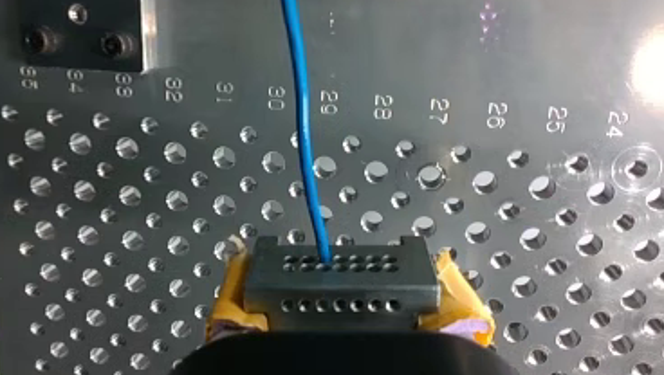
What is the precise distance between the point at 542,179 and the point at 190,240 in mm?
140

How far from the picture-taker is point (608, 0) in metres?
0.177

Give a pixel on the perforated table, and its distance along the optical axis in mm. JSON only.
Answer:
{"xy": [531, 264], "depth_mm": 207}

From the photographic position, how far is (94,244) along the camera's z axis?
0.765 ft

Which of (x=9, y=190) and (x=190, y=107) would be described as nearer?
(x=190, y=107)

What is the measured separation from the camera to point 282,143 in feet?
0.680

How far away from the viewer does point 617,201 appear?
0.195m

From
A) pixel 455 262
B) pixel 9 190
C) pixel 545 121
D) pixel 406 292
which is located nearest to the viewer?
pixel 406 292

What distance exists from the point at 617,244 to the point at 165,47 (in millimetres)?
182

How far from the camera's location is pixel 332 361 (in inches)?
3.01

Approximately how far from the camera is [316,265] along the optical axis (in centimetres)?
11.9

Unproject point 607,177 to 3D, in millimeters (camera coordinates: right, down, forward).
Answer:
(97, -3, 193)

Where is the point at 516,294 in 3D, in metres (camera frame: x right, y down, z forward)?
(0.072, 0.042, 0.212)

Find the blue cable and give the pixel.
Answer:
(302, 101)

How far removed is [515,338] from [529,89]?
0.326 ft

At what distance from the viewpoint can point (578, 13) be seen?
17.9 cm

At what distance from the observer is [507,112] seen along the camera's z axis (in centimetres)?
19.2

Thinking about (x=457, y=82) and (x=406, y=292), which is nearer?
(x=406, y=292)

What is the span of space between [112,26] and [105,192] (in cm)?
6.7
